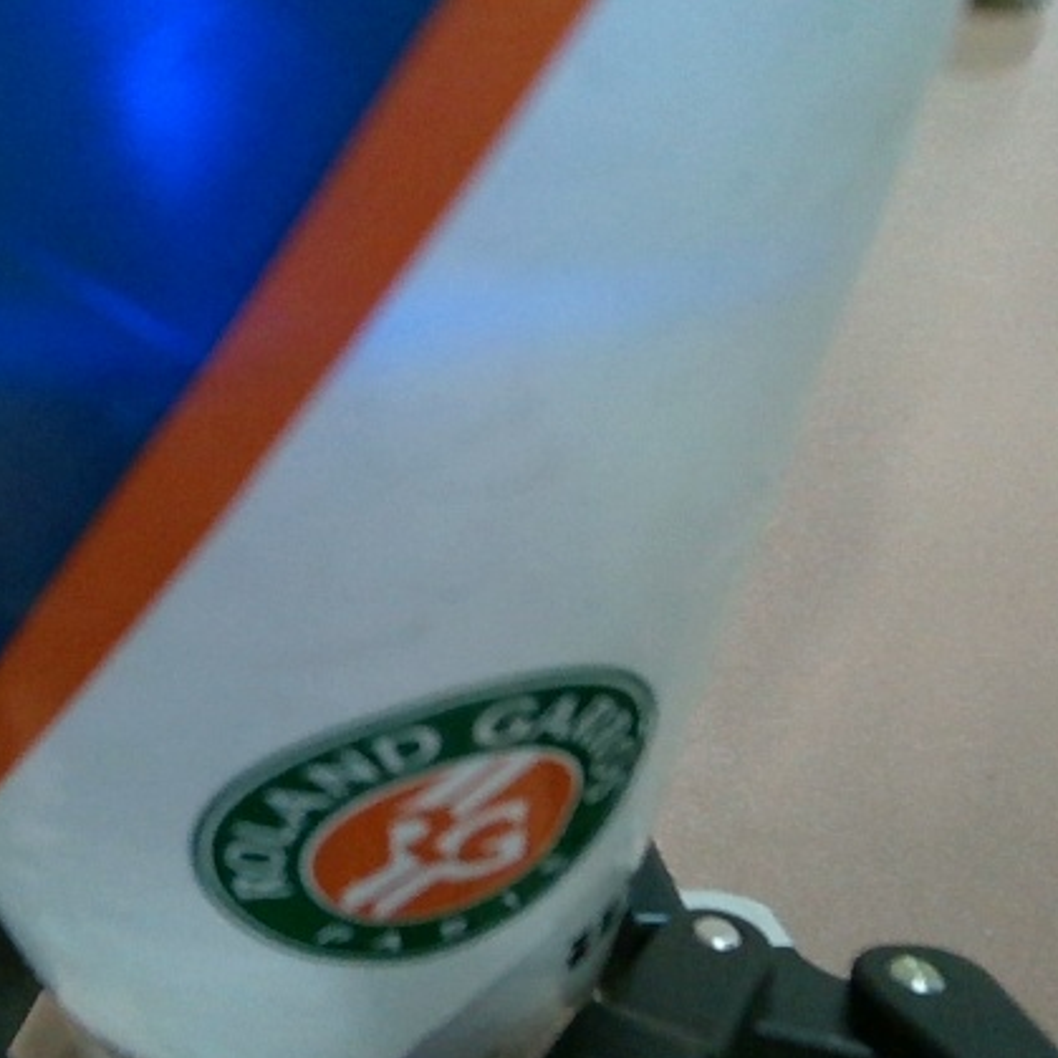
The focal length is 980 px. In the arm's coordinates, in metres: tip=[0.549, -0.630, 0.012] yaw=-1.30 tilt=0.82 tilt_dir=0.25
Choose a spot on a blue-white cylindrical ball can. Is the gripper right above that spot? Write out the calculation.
Blue-white cylindrical ball can: at (415, 458)
Spot straight below the gripper: (337, 887)
Offset right in the picture: about 0.010 m
Offset up in the picture: about -0.027 m, ignoring height (the point only appears above the landing spot because of the viewpoint)
Picture right, in the arm's axes = (cos(yaw), sin(yaw)) = (cos(-1.30), sin(-1.30)) = (0.267, -0.964)
Picture up, in the arm's axes = (-sin(yaw), cos(yaw)) = (0.964, 0.267)
Move = offset right * picture right + offset up * picture up = 0.010 * (0.267, -0.964) + (-0.027) * (0.964, 0.267) = (-0.023, -0.017) m
New position = tip + move = (0.549, -0.630) + (-0.023, -0.017) = (0.526, -0.647) m
Distance to move = sqrt((-0.023)^2 + (-0.017)^2) = 0.029 m
Lined up (within 0.02 m)? 0.029 >= 0.02, so no
